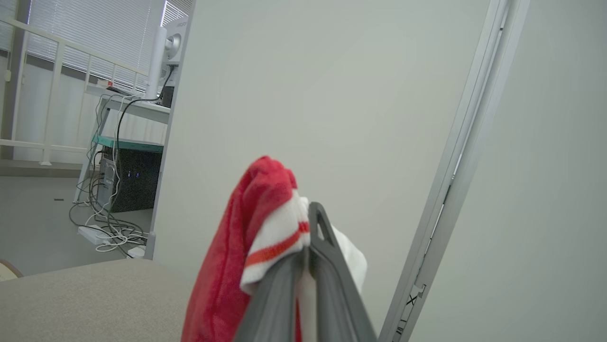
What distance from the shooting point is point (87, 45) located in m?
1.979

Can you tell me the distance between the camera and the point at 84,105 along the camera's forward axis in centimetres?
201.7

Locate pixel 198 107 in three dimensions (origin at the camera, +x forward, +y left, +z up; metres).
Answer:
(0.874, 0.392, 0.311)

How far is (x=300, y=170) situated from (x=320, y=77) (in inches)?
10.45

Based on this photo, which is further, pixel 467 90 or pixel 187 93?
pixel 187 93

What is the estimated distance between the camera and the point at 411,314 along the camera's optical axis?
0.555 meters

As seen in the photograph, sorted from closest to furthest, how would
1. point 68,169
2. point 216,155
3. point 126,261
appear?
1. point 126,261
2. point 216,155
3. point 68,169

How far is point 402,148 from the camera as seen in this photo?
1.835 ft

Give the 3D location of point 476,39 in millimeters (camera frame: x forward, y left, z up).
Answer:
(492, -377, 329)

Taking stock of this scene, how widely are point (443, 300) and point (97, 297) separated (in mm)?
699

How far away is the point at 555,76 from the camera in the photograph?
0.426 meters

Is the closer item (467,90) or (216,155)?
(467,90)

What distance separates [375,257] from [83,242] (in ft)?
4.669

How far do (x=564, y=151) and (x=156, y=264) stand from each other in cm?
91.8

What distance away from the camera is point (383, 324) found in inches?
22.81

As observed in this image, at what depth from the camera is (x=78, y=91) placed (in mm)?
1966

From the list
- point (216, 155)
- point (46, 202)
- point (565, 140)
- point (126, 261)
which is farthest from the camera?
point (46, 202)

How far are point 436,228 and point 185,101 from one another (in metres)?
0.954

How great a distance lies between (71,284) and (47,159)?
2.275 m

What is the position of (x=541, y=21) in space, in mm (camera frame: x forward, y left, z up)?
(434, -476, 338)

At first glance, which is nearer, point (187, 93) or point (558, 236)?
point (558, 236)

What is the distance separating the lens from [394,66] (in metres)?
0.568

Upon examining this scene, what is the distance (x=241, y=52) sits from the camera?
2.562 feet
